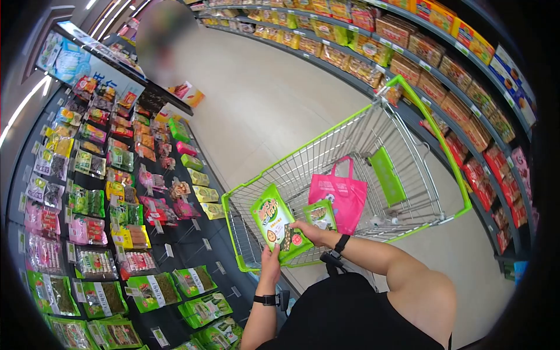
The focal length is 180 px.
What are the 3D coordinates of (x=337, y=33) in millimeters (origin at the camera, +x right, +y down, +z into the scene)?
(517, -1032, 1021)

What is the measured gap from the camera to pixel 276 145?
1914mm

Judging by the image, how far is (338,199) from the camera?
3.193ft

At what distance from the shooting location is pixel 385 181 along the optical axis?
714 mm

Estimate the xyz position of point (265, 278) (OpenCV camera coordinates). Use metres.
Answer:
(-0.015, 0.330, 0.456)

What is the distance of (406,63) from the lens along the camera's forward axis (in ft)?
2.579

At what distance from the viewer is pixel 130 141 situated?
1295mm

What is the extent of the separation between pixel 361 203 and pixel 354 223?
122mm

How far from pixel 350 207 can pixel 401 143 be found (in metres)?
0.483

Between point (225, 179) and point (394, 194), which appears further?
point (225, 179)

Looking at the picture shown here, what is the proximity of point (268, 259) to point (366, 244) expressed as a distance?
290 mm

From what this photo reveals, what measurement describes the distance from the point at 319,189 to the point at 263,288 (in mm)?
693

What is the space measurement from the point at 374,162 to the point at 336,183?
0.273 m

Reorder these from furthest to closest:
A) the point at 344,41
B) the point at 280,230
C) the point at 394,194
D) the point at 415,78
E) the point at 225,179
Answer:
the point at 225,179
the point at 344,41
the point at 415,78
the point at 394,194
the point at 280,230

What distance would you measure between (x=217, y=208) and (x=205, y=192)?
17.9 centimetres

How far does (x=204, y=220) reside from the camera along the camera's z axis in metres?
1.544

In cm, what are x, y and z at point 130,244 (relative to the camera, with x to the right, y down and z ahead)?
(-73.3, 40.5, 65.6)

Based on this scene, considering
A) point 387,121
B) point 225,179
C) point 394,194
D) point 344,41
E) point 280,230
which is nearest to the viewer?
point 280,230

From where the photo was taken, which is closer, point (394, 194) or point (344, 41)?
point (394, 194)

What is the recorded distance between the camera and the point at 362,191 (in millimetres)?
921

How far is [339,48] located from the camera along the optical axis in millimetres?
1226

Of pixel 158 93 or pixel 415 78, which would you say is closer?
pixel 415 78

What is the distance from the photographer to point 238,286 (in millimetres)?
1189
